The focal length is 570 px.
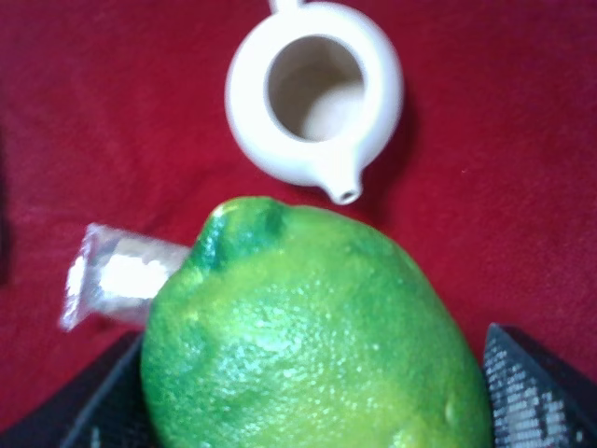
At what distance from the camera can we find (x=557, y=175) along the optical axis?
329 mm

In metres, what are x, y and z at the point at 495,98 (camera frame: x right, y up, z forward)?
(0.111, 0.072, 0.325)

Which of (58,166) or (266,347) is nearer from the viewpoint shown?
(266,347)

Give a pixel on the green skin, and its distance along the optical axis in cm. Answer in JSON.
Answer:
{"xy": [308, 345], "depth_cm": 8.8}

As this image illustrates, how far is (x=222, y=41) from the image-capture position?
319 millimetres

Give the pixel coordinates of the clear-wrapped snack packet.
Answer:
[117,275]

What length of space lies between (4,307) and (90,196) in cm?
8.2

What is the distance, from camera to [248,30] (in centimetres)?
31.9

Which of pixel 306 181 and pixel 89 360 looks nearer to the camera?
pixel 306 181

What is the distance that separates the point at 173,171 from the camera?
12.79 inches

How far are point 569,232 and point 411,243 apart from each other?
9.1cm

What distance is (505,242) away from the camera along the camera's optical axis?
332mm

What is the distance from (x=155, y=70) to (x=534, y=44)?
0.214m

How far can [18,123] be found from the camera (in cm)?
32.1

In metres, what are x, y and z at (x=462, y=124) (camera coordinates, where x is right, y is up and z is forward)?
(0.092, 0.057, 0.326)

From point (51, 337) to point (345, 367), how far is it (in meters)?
0.291

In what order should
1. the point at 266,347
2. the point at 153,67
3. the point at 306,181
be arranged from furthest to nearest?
the point at 153,67 → the point at 306,181 → the point at 266,347

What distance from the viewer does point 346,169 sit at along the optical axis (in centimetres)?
26.8

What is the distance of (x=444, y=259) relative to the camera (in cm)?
33.2
